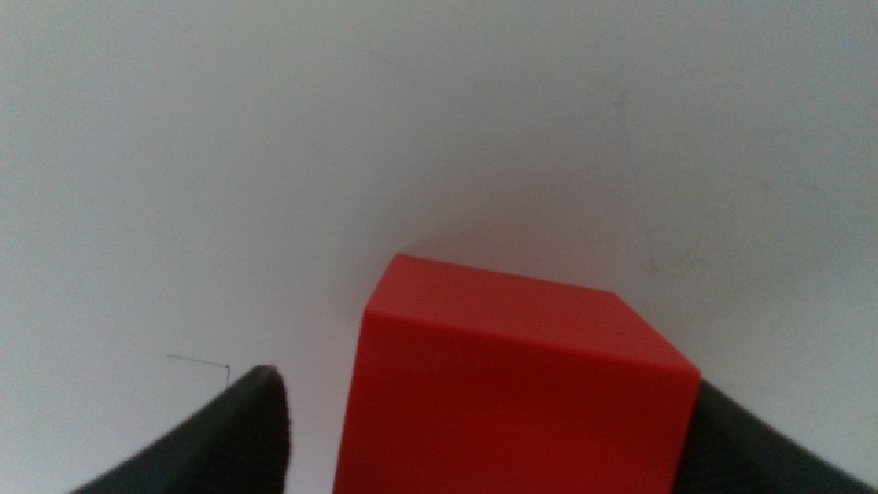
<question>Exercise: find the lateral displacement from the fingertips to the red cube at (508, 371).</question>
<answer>right: 4 millimetres</answer>
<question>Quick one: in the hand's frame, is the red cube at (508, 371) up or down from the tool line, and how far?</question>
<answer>up: 18 millimetres</answer>
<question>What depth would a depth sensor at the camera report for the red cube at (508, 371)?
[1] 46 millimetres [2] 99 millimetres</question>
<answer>[2] 99 millimetres</answer>
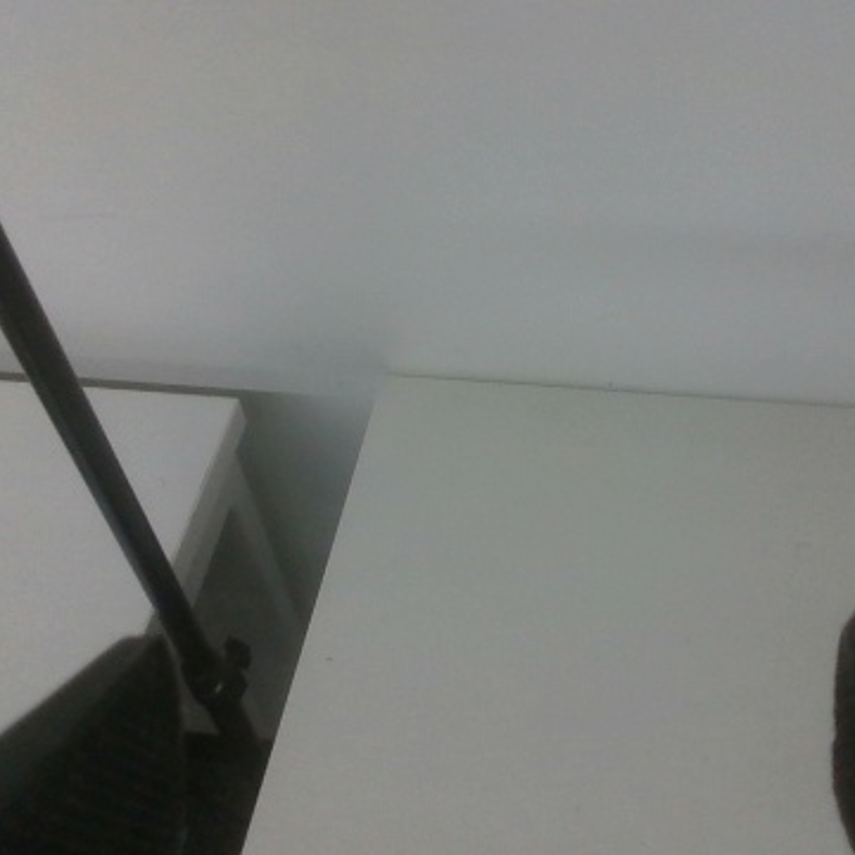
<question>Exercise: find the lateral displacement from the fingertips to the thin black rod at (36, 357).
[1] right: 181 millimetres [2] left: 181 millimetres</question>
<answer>[2] left: 181 millimetres</answer>
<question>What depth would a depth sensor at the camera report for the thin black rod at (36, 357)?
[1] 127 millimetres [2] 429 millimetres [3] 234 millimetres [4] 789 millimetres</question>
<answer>[2] 429 millimetres</answer>
